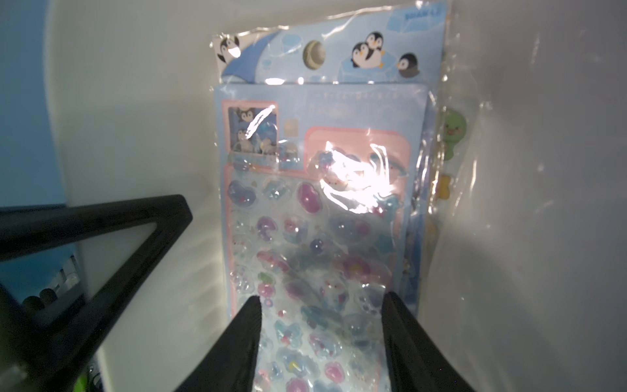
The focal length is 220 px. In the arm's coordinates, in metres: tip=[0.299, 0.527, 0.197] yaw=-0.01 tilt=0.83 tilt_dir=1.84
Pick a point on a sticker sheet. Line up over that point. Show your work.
Sticker sheet: pixel (366, 54)
Where the gripper would land: (329, 310)
Gap right in the picture ≈ 0.026 m
Gap up in the picture ≈ 0.083 m
Picture right, in the arm's axes = (cos(yaw), sin(yaw)) = (cos(-0.01), sin(-0.01)) = (1.000, -0.010)
Picture up, in the arm's axes = (-sin(yaw), cos(yaw)) = (0.010, 1.000)
Move = gap right × picture right + gap up × picture up = 0.026 × (1.000, -0.010) + 0.083 × (0.010, 1.000) = (0.027, 0.083) m
Target = tip + move = (0.299, 0.527) + (0.027, 0.083) = (0.326, 0.610) m
Distance to move = √(0.027² + 0.083²) = 0.087 m
Already lined up (within 0.02 m)? 0.087 ≥ 0.02, so no
